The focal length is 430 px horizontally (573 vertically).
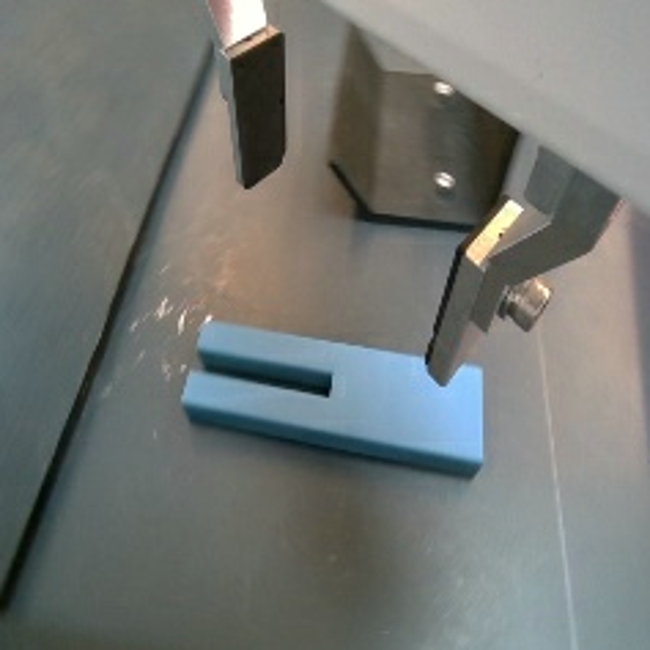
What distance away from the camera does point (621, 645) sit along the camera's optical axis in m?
0.182

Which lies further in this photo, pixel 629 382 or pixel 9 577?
pixel 629 382

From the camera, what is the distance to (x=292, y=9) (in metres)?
0.403

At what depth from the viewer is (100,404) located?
9.22 inches

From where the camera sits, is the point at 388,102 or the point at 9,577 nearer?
the point at 9,577

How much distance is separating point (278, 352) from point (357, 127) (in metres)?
0.136

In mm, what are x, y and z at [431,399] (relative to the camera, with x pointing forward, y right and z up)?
(215, 53, -28)

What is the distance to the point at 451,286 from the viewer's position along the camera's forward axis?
0.114 meters

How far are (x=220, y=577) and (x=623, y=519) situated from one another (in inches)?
7.51

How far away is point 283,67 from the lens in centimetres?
15.7

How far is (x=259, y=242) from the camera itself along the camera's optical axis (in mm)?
282

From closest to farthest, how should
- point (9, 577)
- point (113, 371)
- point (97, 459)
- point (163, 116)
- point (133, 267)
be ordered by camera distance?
point (9, 577) → point (97, 459) → point (113, 371) → point (133, 267) → point (163, 116)

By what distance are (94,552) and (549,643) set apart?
0.208m

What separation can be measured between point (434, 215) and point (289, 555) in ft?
0.586

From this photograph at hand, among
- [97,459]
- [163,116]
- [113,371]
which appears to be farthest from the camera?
[163,116]

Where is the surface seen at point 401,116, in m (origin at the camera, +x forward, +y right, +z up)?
(0.321, 0.057, 0.116)

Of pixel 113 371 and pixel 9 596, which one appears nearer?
pixel 9 596

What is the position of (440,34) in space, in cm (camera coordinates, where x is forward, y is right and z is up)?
(7.0, 1.9, 3.5)

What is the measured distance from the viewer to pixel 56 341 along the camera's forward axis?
0.736ft

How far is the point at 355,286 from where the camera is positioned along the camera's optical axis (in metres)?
0.264

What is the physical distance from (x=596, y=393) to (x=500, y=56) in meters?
0.212

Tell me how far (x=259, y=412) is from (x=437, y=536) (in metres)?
0.096

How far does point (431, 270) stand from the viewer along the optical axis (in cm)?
26.9
